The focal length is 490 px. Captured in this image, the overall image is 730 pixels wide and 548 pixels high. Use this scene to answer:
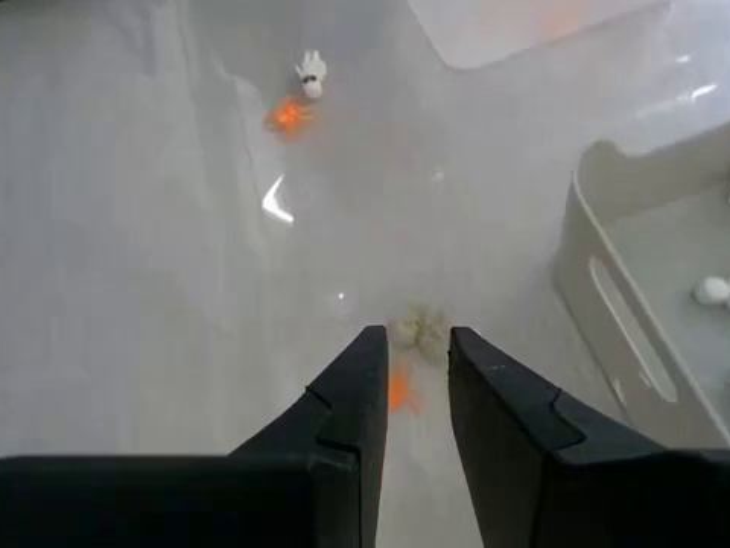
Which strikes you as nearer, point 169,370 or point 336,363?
point 336,363

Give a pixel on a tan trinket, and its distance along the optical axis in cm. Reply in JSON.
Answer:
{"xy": [420, 323], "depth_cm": 24.7}

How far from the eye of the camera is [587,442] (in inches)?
2.38

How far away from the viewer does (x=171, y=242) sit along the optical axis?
0.964ft

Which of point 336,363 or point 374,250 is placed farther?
point 374,250

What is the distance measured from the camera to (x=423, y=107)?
1.008ft

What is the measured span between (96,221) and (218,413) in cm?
15.1

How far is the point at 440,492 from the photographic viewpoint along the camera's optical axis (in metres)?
0.218

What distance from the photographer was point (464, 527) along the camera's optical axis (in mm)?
211

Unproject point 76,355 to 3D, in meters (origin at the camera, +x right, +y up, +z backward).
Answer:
(-0.157, -0.044, -0.273)

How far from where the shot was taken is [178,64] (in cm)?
35.8

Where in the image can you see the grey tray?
(612, 305)

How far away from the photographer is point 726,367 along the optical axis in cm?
21.7

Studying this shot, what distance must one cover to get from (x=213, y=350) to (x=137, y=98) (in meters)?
0.202

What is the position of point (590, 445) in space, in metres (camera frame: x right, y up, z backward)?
(0.028, -0.021, -0.060)

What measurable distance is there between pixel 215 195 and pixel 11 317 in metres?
0.135

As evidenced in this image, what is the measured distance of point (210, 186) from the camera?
1.006 ft

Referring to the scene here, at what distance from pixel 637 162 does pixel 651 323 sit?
8.7 centimetres

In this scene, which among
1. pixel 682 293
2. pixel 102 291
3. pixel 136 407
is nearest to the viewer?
pixel 682 293
